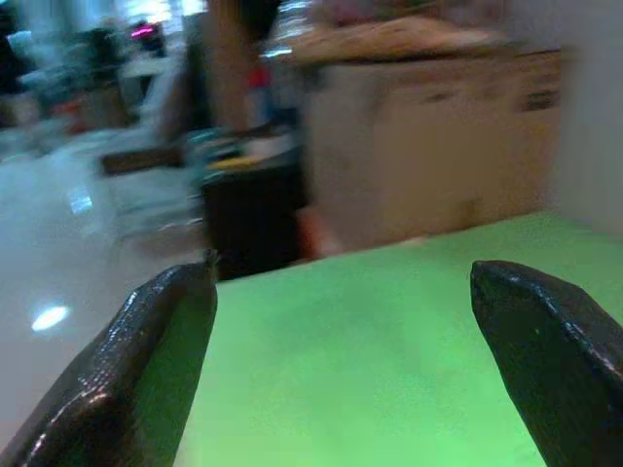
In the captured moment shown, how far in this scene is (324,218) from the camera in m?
0.84

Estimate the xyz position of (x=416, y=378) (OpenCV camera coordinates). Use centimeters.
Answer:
(9.4, 13.4, 36.8)

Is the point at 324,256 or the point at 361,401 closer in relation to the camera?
the point at 361,401

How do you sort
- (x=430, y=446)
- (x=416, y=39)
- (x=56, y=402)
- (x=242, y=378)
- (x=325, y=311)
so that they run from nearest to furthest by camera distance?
1. (x=56, y=402)
2. (x=430, y=446)
3. (x=242, y=378)
4. (x=325, y=311)
5. (x=416, y=39)

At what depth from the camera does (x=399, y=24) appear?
57.0 cm

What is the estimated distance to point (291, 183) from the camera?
92.4cm

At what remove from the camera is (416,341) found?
1.355 ft

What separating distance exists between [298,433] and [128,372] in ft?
0.97

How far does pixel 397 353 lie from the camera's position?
1.311 ft

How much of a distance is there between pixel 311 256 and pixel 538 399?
2.844ft

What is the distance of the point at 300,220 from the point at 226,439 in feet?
2.25

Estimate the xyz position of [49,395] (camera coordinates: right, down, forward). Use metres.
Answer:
(-0.039, 0.024, 0.058)

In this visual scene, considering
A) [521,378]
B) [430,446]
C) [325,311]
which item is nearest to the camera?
[521,378]

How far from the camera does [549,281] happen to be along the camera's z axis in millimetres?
78

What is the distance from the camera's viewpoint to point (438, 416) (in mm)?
329

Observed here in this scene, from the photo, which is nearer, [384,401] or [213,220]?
[384,401]

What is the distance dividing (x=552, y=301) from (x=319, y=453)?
283mm

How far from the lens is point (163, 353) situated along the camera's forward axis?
0.07 m

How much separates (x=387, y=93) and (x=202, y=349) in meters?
0.49

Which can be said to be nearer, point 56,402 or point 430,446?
point 56,402

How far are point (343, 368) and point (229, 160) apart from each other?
67.7 cm

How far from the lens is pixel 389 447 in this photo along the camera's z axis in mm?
307

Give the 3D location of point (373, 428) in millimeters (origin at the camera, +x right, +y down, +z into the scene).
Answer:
(47, 158, 322)
